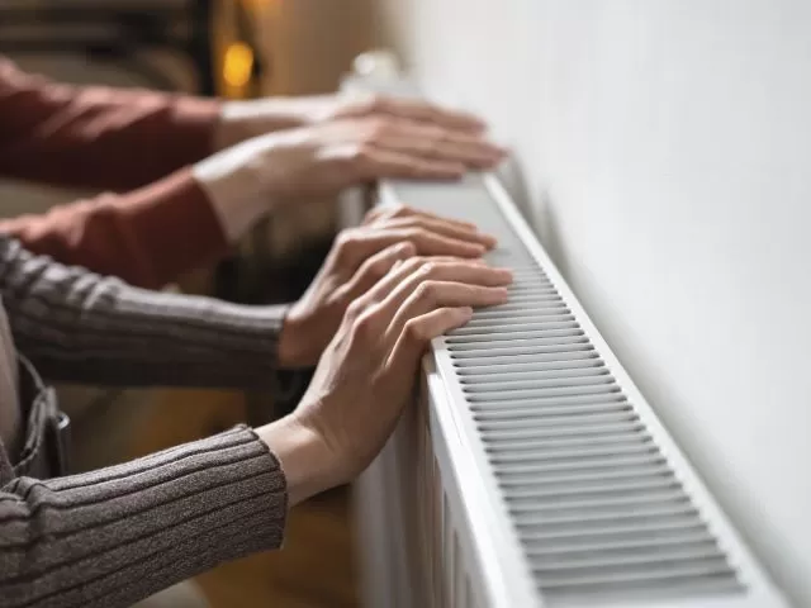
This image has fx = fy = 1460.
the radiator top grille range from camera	665 mm
